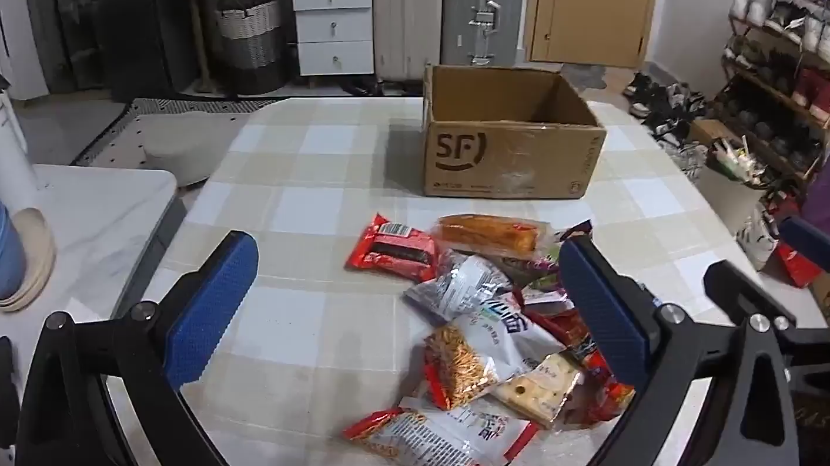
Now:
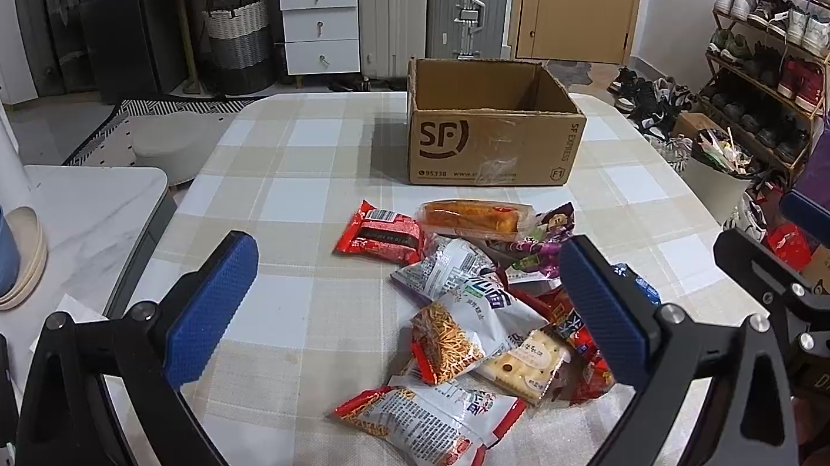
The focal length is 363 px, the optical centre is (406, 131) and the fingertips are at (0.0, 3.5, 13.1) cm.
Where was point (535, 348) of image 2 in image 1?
[549, 370]
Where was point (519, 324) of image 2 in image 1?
[535, 349]
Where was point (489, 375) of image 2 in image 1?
[502, 397]
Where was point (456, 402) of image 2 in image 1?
[468, 427]
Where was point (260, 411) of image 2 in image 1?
[270, 428]
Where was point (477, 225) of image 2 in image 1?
[494, 242]
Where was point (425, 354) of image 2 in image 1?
[438, 377]
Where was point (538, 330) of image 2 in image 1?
[554, 354]
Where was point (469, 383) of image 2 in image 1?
[482, 407]
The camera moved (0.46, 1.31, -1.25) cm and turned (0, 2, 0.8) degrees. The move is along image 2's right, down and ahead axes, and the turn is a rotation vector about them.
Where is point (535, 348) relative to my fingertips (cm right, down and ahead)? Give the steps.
In image 1: (549, 370)
Lens distortion: too large to triangulate
Depth by eye ≈ 23.6 cm
Right of the camera ≈ 10.2 cm
Down from the camera ≈ 17.2 cm
Offset = (right, down, depth) − fingertips = (10.2, 17.2, 23.6) − (0.0, 3.5, 13.1) = (10.2, 13.7, 10.5) cm
If I closed now, would that point be between the fingertips? no
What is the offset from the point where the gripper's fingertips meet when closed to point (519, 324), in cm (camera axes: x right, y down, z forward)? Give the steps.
In image 1: (535, 349)
Lens distortion: too large to triangulate
Depth by eye ≈ 23.4 cm
Right of the camera ≈ 8.5 cm
Down from the camera ≈ 14.4 cm
Offset = (right, down, depth) − fingertips = (8.5, 14.4, 23.4) − (0.0, 3.5, 13.1) = (8.5, 10.9, 10.3) cm
If I closed now, would that point be between the fingertips? no
